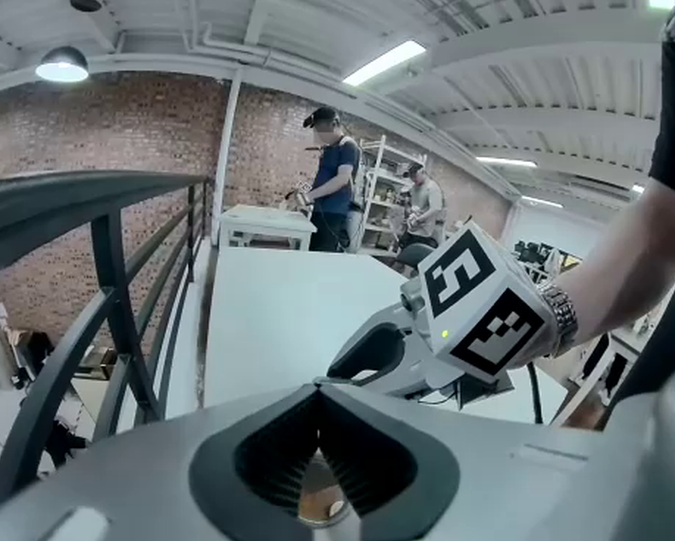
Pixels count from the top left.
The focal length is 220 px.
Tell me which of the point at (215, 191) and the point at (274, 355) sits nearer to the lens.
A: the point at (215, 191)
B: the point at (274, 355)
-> B: the point at (274, 355)
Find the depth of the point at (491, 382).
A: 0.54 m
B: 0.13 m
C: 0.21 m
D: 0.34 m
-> B: 0.13 m
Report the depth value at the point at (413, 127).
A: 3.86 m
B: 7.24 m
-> A: 3.86 m
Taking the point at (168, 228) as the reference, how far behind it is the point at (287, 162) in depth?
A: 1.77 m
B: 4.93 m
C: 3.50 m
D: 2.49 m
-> D: 2.49 m
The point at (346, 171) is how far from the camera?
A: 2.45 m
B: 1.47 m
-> B: 1.47 m
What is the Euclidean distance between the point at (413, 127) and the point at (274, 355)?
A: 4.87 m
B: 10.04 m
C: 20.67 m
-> A: 4.87 m
